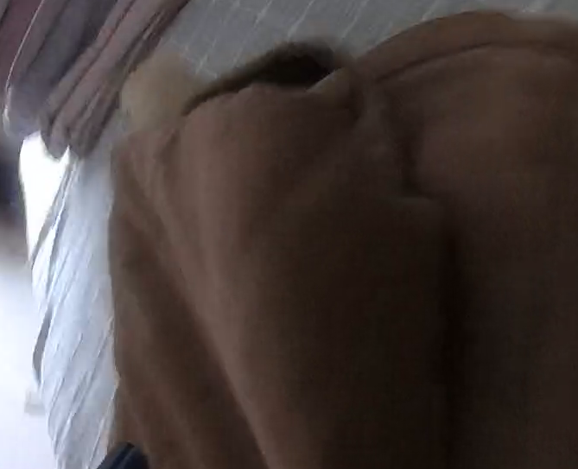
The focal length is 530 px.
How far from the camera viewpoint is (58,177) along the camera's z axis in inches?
42.58

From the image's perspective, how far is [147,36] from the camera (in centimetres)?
71.1

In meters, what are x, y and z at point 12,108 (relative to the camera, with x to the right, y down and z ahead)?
(-0.504, -0.238, 0.853)

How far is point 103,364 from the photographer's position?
57.7cm

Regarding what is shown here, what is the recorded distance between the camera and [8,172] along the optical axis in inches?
100.87

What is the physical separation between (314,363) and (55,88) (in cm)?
86.2

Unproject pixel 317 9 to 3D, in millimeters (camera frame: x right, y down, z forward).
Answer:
(18, -178, 395)

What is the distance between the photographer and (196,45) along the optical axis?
1.906 ft

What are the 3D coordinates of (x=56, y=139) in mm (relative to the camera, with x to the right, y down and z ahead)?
(-423, -179, 891)

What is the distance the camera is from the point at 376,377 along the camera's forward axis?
0.130 m

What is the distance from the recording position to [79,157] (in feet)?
2.992

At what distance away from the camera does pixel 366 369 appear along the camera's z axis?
13.0 centimetres

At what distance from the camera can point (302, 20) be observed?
0.408 metres
